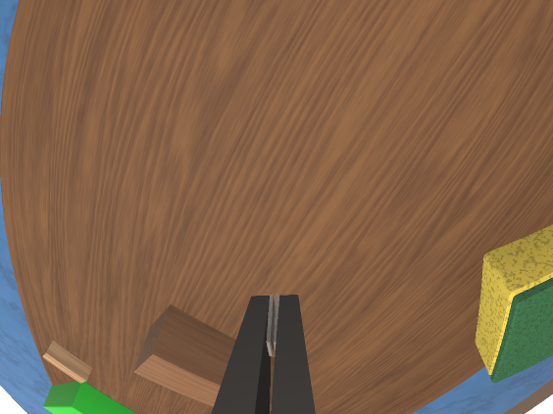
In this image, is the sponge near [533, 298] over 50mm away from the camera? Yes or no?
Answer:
Yes.
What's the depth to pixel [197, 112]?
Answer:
107mm.
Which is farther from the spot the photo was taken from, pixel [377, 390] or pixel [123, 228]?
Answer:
Pixel [377, 390].
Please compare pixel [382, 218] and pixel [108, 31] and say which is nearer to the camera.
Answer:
Pixel [108, 31].
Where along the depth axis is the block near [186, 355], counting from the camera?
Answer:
144mm.
